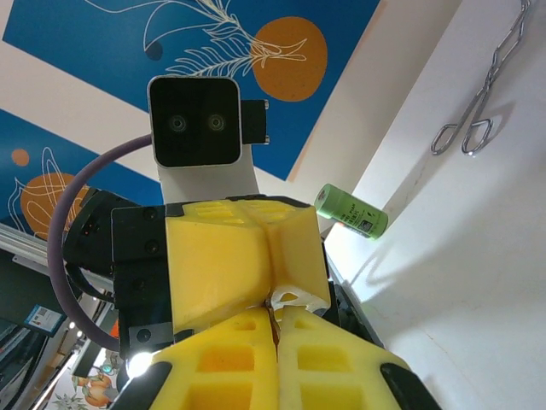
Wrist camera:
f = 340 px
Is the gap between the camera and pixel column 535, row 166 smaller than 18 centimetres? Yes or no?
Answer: No
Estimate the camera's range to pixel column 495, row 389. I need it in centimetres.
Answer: 26.0 centimetres
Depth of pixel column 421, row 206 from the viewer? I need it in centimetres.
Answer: 45.7 centimetres
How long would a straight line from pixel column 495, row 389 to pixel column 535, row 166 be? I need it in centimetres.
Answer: 20.3 centimetres
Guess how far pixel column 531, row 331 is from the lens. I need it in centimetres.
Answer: 25.4 centimetres
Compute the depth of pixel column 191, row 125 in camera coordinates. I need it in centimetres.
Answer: 16.2 centimetres
